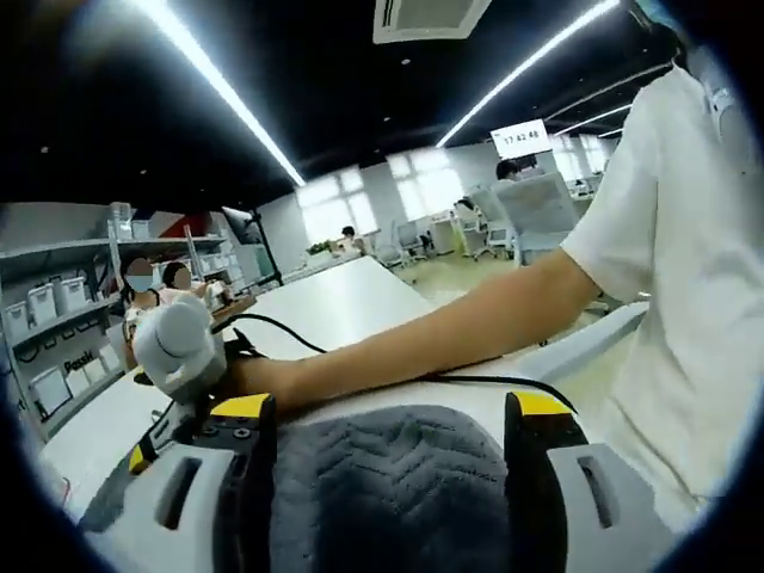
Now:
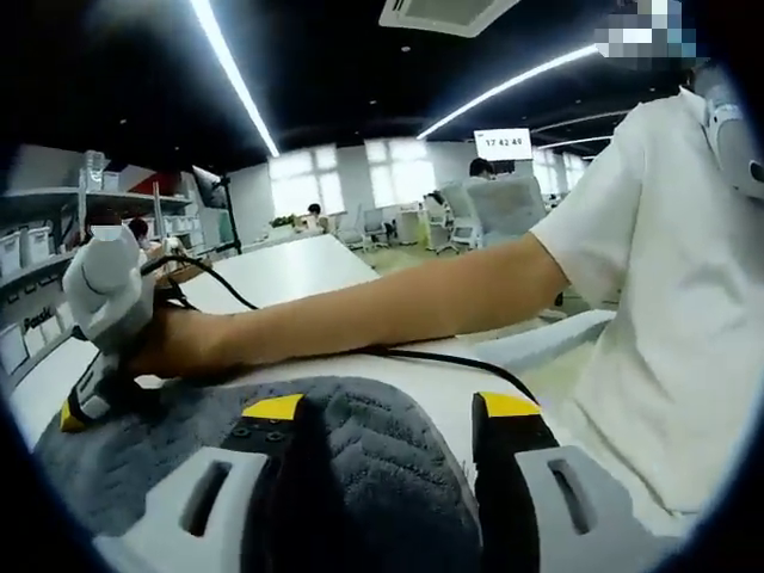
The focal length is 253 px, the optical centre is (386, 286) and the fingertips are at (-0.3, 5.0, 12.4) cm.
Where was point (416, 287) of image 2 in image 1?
[463, 316]
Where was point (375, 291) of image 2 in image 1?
[430, 324]
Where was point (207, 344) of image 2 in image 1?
[281, 386]
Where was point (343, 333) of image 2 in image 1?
[406, 365]
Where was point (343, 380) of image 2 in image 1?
[412, 409]
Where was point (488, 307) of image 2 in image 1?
[527, 326]
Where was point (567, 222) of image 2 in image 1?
[592, 233]
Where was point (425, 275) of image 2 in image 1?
[470, 304]
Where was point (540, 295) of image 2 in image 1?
[574, 306]
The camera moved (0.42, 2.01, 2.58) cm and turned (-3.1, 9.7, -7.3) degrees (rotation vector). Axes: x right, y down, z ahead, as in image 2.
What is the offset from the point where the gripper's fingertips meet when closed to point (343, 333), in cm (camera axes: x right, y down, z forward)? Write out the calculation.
Match in image 1: (406, 365)
Lens distortion: too large to triangulate
Depth by eye ≈ 17.8 cm
Right of the camera = (x − centre x) × depth / focal length = (343 − 386) × 17.8 / 253 = -3.0 cm
Down from the camera = (y − centre y) × depth / focal length = (333 − 286) × 17.8 / 253 = 3.3 cm
From the fingertips = (right, down, depth) − fingertips = (-3.0, 3.3, 17.8) − (-0.3, 5.0, 12.4) = (-2.7, -1.7, 5.4) cm
Would closing now pinch that exact spot? no
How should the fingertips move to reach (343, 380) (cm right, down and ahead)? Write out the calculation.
Match in image 1: (412, 409)
Lens distortion: too large to triangulate
Depth by eye ≈ 13.4 cm
Right of the camera ≈ -2.4 cm
Down from the camera ≈ 5.3 cm
From the fingertips = (right, down, depth) − fingertips = (-2.4, 5.3, 13.4) − (-0.3, 5.0, 12.4) = (-2.1, 0.3, 1.0) cm
Would closing now pinch that exact spot? maybe
